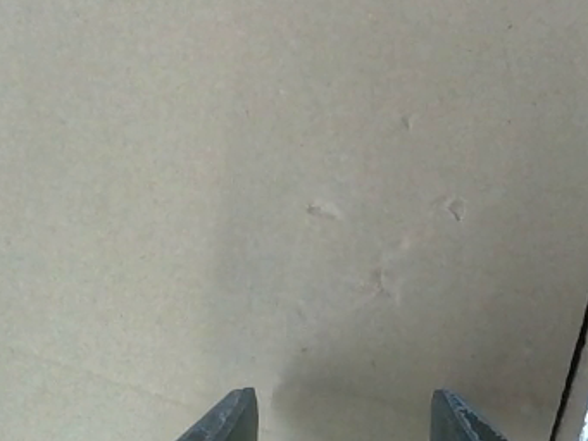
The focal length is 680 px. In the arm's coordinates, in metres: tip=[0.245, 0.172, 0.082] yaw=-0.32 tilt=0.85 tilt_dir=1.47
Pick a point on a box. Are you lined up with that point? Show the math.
Box: pixel (150, 155)
Going straight down, the gripper lands at: (358, 395)
Error right in the image ≈ -0.051 m
Error up in the image ≈ 0.059 m
Image right, in the arm's axes = (cos(yaw), sin(yaw)) = (cos(-0.32), sin(-0.32)) = (0.949, -0.315)
Image up, in the arm's axes = (-sin(yaw), cos(yaw)) = (0.315, 0.949)
Move = error right × image right + error up × image up = -0.051 × (0.949, -0.315) + 0.059 × (0.315, 0.949) = (-0.030, 0.072) m
New position = tip + move = (0.245, 0.172) + (-0.030, 0.072) = (0.215, 0.244) m
Distance to move = √((-0.030)² + 0.072²) = 0.078 m
Lined up (within 0.02 m)? 0.078 ≥ 0.02, so no
